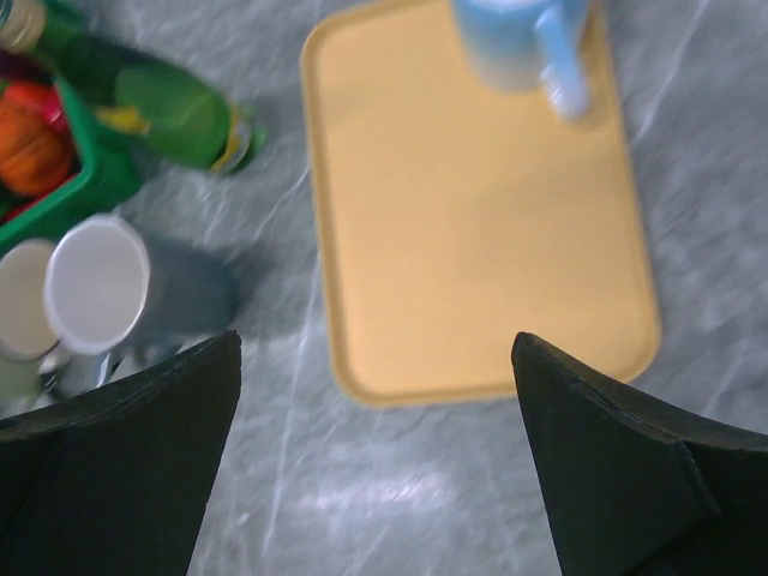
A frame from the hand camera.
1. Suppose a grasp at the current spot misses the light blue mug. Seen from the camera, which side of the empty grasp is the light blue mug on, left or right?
right
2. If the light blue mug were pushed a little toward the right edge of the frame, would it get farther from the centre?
yes
